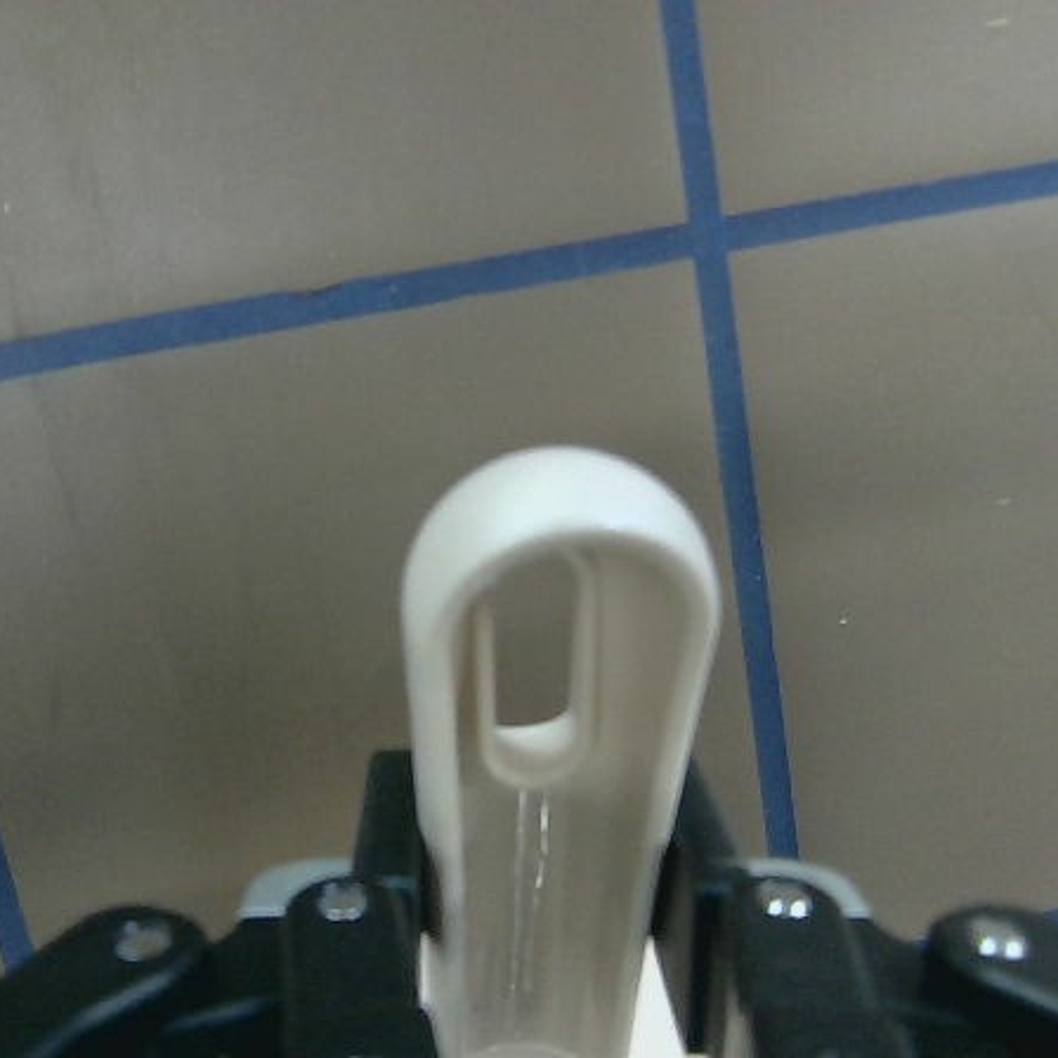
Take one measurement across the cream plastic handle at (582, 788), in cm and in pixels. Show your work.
True span ≈ 3.2 cm
Endpoints: (419, 794), (679, 786)
Span in the image = √((679 − 419)² + (794 − 786)²) = 260 px
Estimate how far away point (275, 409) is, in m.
0.302
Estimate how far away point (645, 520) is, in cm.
11.3
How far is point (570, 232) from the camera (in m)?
0.302
